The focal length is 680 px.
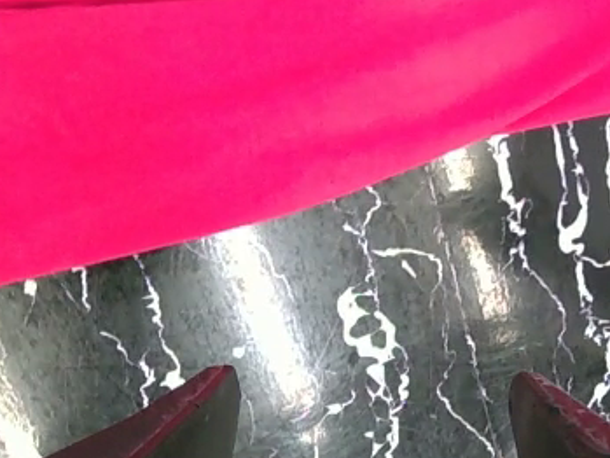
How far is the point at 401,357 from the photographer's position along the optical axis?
1.112 feet

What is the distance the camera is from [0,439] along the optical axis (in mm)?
287

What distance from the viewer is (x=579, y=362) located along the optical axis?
0.375 metres

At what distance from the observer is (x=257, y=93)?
0.289 metres

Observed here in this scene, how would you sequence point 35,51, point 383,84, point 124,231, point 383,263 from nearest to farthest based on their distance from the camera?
1. point 35,51
2. point 124,231
3. point 383,84
4. point 383,263

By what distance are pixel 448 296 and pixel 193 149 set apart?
146 mm

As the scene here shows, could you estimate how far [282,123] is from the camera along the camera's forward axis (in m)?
0.294

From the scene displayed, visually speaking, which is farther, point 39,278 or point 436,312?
point 436,312

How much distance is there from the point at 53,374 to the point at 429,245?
0.179 m

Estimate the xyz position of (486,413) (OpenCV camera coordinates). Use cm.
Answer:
(10.0, 10.1, 36.0)

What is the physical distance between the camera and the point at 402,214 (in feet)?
1.077

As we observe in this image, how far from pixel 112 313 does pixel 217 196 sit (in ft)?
0.217

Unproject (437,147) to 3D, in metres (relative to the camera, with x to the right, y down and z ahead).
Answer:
(0.062, -0.037, 0.315)

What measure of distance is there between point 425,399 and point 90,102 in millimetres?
211

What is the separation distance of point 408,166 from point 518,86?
0.219 feet

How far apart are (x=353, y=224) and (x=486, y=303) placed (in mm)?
88

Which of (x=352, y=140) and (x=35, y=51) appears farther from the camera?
(x=352, y=140)

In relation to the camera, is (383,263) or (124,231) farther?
(383,263)

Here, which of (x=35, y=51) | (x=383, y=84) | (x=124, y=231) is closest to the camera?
(x=35, y=51)

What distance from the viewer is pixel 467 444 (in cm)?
35.9

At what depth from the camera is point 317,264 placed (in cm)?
31.9

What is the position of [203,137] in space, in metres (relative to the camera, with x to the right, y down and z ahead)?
(-0.040, -0.036, 0.286)

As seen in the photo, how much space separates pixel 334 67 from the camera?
0.974ft
